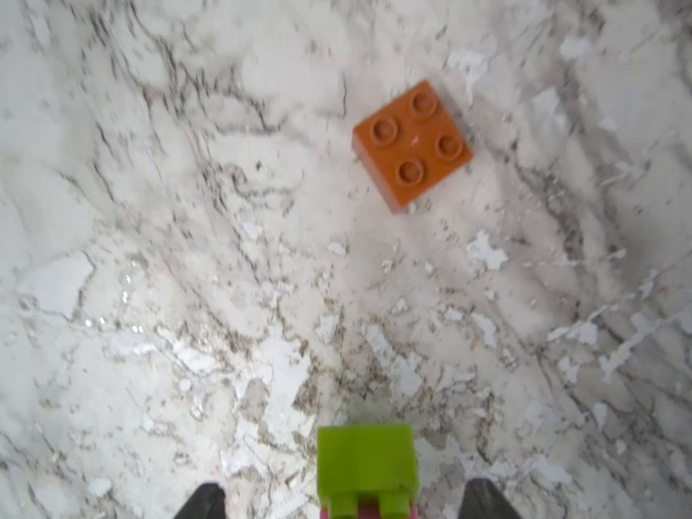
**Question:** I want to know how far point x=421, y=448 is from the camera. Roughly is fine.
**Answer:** about 0.17 m

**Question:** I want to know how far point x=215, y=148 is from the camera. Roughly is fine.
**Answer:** about 0.17 m

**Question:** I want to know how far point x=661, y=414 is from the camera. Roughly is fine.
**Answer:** about 0.17 m

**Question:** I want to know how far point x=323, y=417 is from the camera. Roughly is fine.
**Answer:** about 0.17 m

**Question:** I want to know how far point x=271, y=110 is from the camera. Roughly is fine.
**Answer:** about 0.17 m

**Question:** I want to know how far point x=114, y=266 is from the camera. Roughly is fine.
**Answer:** about 0.17 m

